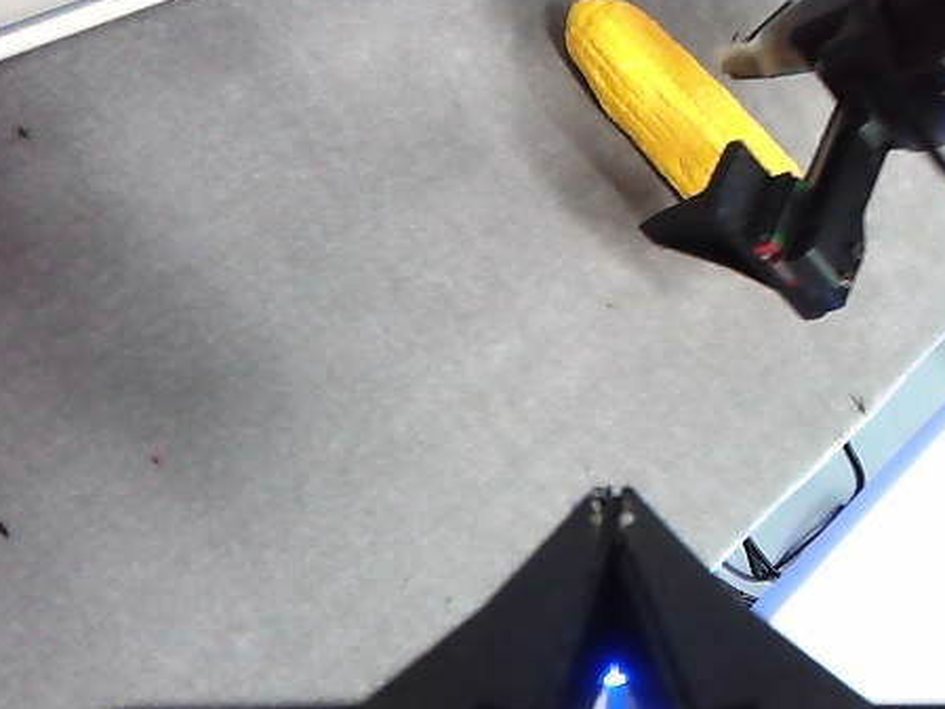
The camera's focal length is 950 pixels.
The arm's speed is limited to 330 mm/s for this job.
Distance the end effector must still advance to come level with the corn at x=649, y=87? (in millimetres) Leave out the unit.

286

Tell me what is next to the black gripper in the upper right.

A yellow corn cob is next to the gripper.

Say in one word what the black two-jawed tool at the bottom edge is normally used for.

Gripping

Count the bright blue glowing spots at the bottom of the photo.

One

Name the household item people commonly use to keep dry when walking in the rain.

An umbrella

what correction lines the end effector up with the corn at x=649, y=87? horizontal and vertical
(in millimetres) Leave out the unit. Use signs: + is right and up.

[+14, +27]

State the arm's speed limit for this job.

330 mm/s

